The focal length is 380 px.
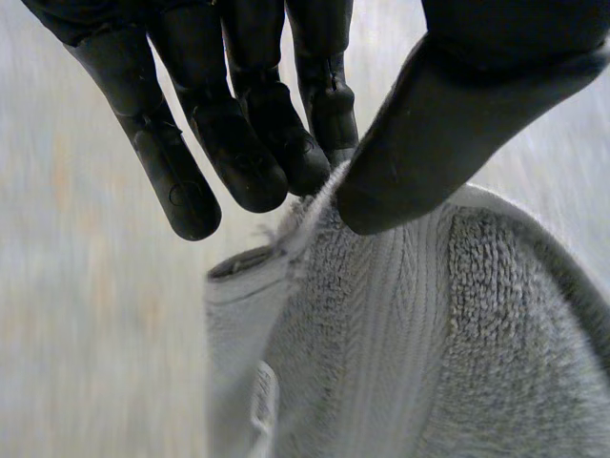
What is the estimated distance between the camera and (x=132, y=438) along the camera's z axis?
1.459 feet

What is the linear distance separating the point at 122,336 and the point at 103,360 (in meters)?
0.033

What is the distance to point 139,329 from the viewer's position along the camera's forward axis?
0.478 m

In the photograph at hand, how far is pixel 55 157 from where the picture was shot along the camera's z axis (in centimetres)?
48.6

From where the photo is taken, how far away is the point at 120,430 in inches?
17.38

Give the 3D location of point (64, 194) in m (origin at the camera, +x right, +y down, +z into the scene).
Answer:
(-0.312, -0.049, 0.479)

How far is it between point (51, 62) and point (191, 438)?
0.540m

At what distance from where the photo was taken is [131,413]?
0.450 m

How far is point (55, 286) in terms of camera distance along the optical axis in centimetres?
45.0

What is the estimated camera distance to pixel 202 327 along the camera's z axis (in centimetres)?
51.2

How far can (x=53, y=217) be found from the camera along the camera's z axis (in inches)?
18.41

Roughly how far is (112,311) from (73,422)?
128 mm

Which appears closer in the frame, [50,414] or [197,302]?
[50,414]

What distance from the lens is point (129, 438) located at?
44.3 cm

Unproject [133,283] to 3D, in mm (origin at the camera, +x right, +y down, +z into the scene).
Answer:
(-225, 68, 489)

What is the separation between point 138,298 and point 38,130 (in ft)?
0.839

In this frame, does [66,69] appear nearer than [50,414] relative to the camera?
No

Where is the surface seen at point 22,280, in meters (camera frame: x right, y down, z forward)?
(-0.335, 0.056, 0.437)

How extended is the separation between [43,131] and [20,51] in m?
0.118
